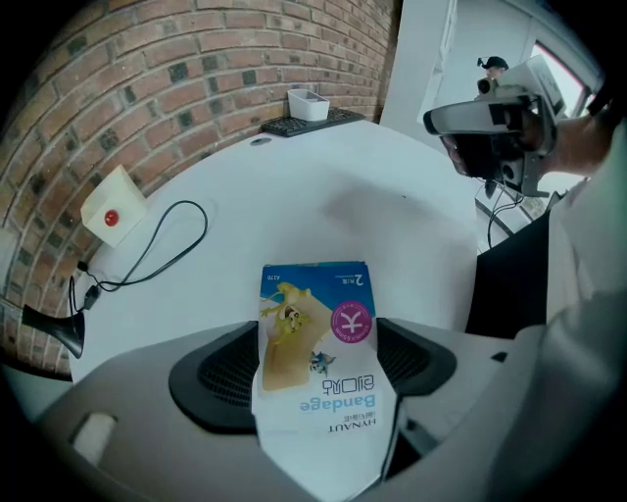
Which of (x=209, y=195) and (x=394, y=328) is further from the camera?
(x=209, y=195)

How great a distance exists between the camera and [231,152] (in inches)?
12.20

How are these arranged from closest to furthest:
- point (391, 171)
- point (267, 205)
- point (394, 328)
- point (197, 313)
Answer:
point (394, 328) → point (197, 313) → point (267, 205) → point (391, 171)

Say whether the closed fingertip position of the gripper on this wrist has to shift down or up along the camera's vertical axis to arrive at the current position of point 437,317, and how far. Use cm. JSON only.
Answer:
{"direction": "down", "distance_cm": 2.4}

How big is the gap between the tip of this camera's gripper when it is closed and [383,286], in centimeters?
7.7

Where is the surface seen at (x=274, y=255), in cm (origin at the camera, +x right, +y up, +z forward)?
(-4.7, -0.7, 16.5)

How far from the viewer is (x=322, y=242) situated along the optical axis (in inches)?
6.94

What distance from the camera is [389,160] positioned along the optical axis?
0.30 m

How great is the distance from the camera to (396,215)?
206 millimetres

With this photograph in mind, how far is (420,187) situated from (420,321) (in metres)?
0.26

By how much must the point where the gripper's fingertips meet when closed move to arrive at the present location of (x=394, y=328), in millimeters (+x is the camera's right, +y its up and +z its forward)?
(32, 13, -45)

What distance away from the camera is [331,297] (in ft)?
0.31

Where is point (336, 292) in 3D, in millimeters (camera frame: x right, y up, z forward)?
(14, -29, 95)

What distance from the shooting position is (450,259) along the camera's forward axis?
17.0 centimetres

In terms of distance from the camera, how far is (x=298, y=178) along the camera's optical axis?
0.796 feet

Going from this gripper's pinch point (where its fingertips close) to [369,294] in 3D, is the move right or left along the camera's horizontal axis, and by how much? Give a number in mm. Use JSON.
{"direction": "right", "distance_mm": 28}

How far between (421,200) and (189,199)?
0.43m

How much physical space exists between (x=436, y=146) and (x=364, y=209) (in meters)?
1.09

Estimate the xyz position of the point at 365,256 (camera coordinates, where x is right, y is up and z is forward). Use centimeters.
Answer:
(5.9, -0.9, 16.8)

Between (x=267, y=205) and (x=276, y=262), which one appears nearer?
(x=276, y=262)

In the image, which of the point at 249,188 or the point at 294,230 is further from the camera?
the point at 249,188

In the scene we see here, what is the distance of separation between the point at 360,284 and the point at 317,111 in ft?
1.74

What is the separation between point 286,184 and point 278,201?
43 millimetres

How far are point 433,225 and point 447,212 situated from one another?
0.07 meters

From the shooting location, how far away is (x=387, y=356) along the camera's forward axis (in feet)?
0.22

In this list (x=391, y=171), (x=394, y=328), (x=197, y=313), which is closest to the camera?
(x=394, y=328)

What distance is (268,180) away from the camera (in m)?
0.24
